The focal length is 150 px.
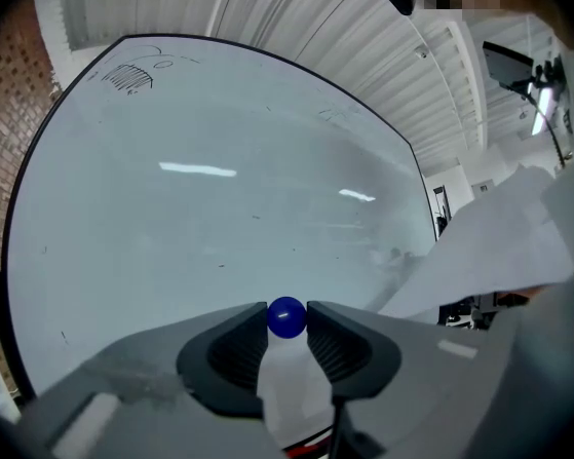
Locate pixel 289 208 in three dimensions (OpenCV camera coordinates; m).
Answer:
(0.003, -0.030, 0.224)

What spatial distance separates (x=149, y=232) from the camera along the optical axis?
5.35 inches

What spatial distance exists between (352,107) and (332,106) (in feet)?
0.399

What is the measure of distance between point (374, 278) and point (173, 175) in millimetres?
386

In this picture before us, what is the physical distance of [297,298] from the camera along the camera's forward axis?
0.683ft

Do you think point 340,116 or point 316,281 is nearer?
point 316,281

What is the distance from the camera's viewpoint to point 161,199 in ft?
0.480

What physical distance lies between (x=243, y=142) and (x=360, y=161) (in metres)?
0.281

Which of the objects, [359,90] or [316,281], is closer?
[316,281]

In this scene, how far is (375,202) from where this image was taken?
33.6 centimetres

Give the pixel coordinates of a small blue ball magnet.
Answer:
[287,316]

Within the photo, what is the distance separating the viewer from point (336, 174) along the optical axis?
28.7 centimetres

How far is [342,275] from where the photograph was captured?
253 millimetres

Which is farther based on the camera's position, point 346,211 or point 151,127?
point 346,211

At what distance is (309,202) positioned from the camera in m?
0.243

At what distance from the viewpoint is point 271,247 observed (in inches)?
7.94

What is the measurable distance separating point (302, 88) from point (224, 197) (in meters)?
0.349

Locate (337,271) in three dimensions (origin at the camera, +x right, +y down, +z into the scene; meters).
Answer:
(0.083, 0.070, 0.249)
